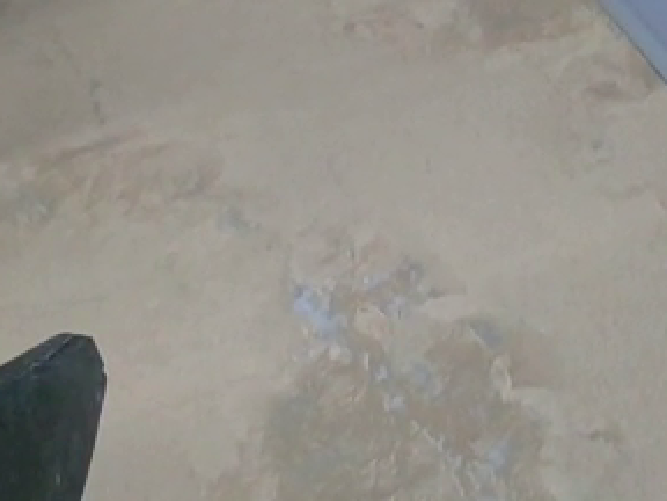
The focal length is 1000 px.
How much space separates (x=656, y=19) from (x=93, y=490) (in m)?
0.307

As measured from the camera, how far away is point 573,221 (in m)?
0.324

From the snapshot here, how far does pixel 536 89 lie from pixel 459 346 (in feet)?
0.385

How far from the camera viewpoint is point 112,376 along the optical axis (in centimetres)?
29.8

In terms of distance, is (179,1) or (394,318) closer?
(394,318)

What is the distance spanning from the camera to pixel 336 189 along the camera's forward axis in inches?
13.32

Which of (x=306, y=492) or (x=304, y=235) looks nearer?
(x=306, y=492)

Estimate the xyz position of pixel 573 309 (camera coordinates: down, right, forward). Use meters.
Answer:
(0.018, 0.074, 0.303)

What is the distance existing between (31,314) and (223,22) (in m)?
0.146

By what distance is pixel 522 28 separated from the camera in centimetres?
38.6

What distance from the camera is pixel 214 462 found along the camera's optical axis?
0.278m

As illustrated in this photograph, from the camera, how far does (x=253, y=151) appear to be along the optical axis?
1.151 ft

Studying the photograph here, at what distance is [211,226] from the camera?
331 mm

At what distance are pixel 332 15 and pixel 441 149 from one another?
84mm

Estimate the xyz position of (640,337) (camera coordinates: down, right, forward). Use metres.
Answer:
(0.026, 0.092, 0.295)

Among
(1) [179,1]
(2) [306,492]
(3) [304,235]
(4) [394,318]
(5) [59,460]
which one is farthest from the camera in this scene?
(1) [179,1]

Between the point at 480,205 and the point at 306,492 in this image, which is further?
the point at 480,205

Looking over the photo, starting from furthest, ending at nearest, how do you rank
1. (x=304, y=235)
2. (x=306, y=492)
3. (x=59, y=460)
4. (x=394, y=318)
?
1. (x=304, y=235)
2. (x=394, y=318)
3. (x=306, y=492)
4. (x=59, y=460)

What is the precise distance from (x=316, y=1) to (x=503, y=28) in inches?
2.99

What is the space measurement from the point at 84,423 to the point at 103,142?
224mm

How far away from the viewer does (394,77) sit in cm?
37.2

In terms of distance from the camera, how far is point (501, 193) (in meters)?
0.334

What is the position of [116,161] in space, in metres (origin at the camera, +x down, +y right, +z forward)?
(-0.031, -0.074, 0.352)
